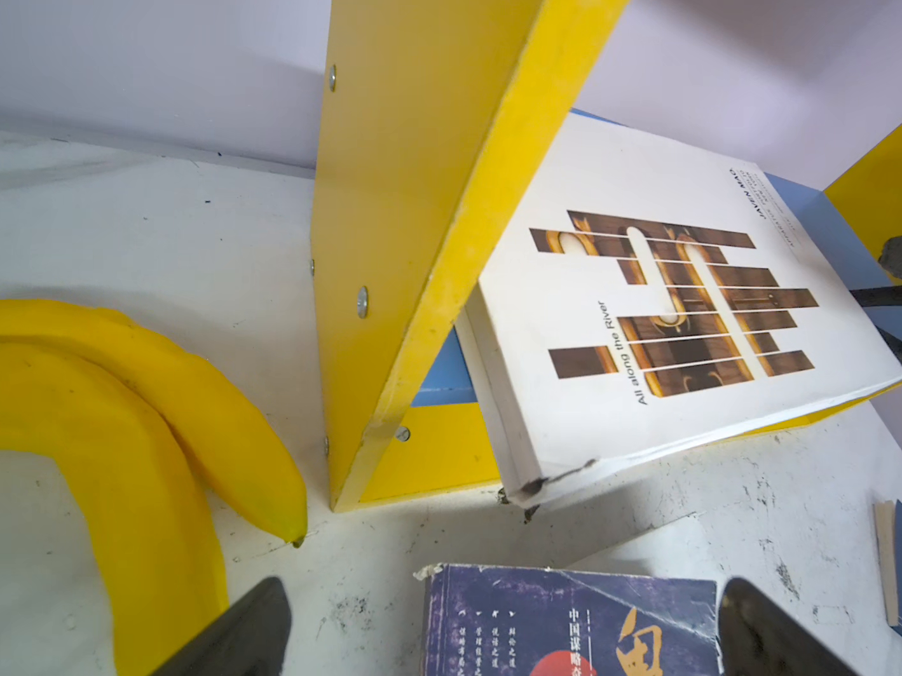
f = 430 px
1. What is the remaining forward travel for the fingers to reach the dark old-man portrait book at x=569, y=659? Use cm. Answer in JSON.
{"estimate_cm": 6.0}
2. My fingers vs the dark old-man portrait book at x=569, y=659: how far apart, left to right? Use cm. Answer in JSON. Count right as positive.
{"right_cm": 2.8}
